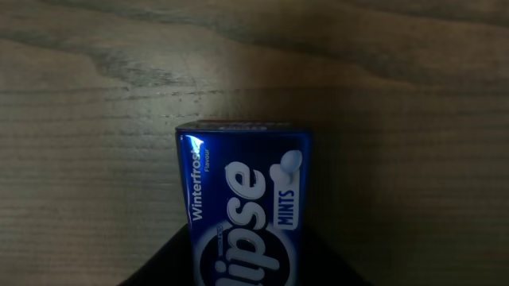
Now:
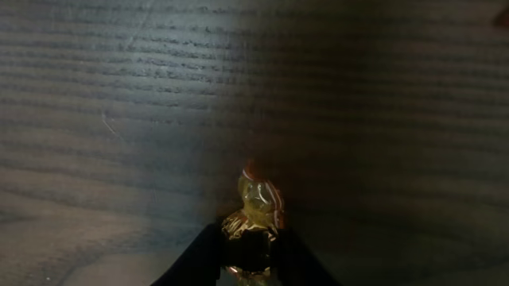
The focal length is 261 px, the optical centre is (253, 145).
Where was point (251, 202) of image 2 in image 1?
moved
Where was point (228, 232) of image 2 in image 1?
on the gripper
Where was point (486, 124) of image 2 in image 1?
out of view
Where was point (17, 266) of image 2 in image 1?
out of view
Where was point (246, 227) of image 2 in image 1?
moved
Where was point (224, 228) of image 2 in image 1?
on the gripper
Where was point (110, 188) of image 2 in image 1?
out of view
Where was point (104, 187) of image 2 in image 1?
out of view
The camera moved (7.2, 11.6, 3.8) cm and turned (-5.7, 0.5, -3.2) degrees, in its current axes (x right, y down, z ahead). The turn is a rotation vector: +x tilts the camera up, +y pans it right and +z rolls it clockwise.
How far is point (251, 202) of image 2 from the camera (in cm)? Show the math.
Same point in image 1: it moved, so can't triangulate
Depth by eye ≈ 8.7 cm
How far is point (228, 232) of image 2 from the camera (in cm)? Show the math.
Same point in image 1: it moves with the camera, so can't triangulate
Depth by eye ≈ 8.7 cm
